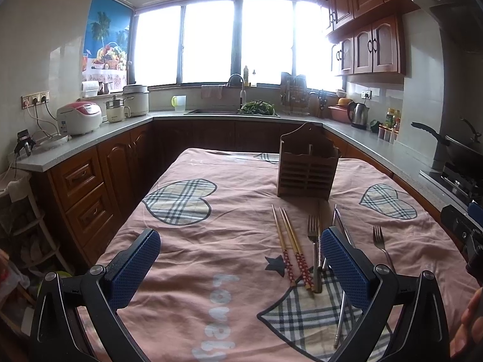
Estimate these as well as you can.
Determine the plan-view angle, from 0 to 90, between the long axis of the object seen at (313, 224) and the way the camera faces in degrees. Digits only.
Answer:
13
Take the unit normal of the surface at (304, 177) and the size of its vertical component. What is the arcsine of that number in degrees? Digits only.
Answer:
0
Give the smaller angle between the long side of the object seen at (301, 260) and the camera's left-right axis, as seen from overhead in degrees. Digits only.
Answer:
87
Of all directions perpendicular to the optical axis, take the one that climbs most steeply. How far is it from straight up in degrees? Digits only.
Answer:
27
